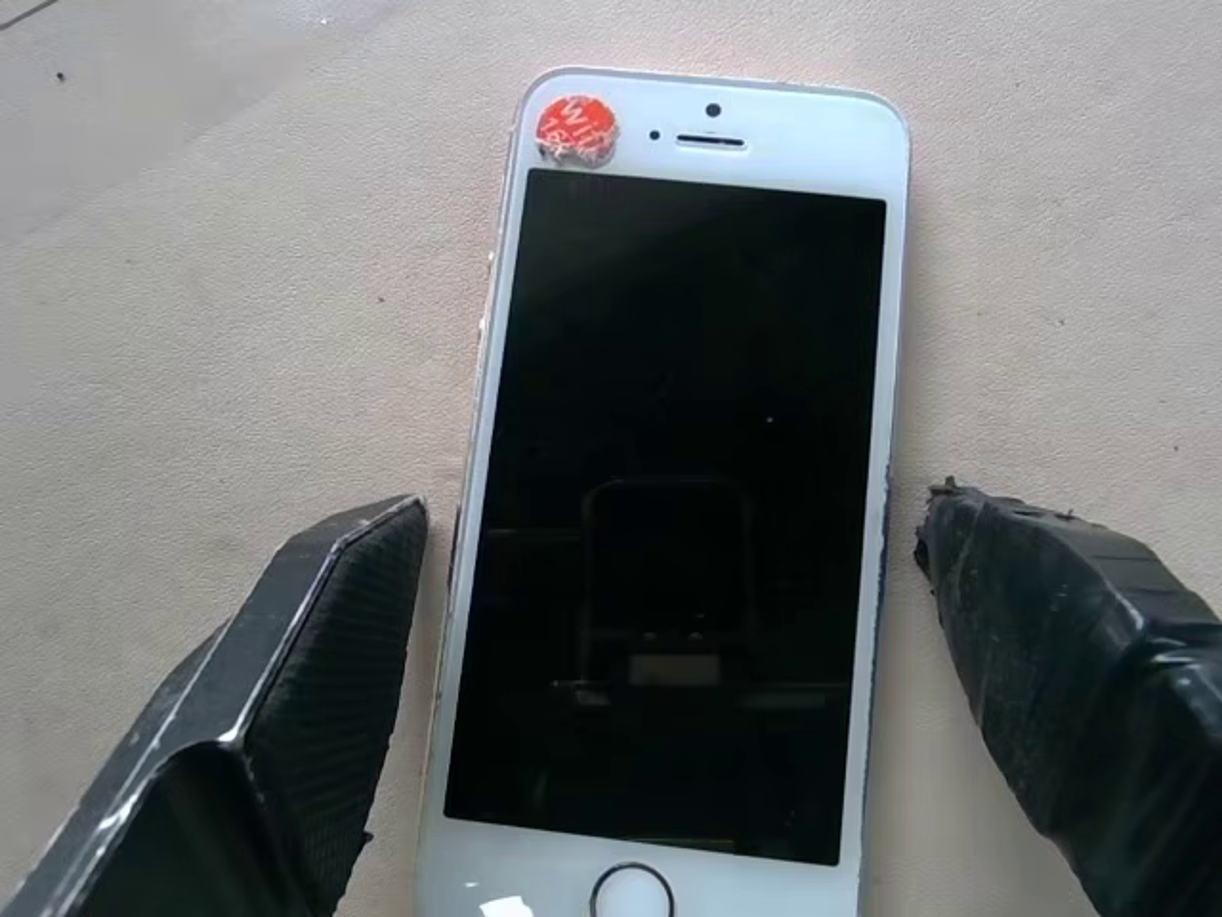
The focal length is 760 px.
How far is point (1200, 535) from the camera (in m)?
0.100
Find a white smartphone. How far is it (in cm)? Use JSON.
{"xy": [682, 501], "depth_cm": 9.6}
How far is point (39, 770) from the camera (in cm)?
10.6
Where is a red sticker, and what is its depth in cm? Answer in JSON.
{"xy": [577, 128], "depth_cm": 10.4}
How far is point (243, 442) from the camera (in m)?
0.110
